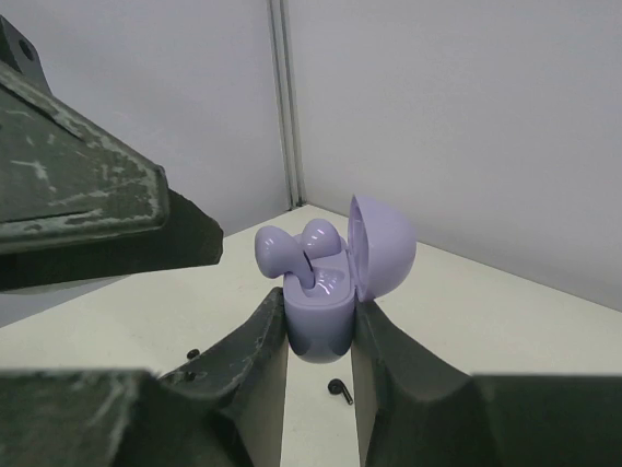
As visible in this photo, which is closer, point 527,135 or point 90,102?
point 527,135

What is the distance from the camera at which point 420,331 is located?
509 millimetres

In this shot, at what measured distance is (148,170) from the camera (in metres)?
0.09

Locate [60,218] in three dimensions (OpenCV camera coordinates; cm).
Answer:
(-4.8, -0.3, 8.3)

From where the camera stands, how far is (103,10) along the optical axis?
645 mm

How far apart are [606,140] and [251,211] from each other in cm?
65.1

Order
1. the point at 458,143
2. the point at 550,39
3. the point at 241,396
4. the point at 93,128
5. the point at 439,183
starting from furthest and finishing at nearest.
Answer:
1. the point at 439,183
2. the point at 458,143
3. the point at 550,39
4. the point at 93,128
5. the point at 241,396

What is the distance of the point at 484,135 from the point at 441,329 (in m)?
0.29

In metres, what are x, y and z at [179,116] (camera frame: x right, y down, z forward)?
(-0.232, -0.206, 0.765)

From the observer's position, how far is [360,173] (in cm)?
81.3

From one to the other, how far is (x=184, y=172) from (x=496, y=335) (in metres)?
0.60

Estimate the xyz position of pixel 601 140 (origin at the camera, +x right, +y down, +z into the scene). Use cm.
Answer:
(34.6, -11.1, 49.3)

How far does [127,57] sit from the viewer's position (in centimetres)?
68.4

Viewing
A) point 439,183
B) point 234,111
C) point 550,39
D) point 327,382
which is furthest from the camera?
point 234,111

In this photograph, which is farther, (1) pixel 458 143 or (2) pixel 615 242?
(1) pixel 458 143

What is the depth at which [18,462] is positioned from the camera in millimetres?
30

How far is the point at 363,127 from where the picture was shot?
2.518 feet

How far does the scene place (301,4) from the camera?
0.79 meters

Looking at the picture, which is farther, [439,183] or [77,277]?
[439,183]

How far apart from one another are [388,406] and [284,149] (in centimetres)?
89.3

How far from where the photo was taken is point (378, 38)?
2.240 ft

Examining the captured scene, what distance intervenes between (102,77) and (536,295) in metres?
0.71

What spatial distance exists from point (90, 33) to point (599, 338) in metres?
0.80
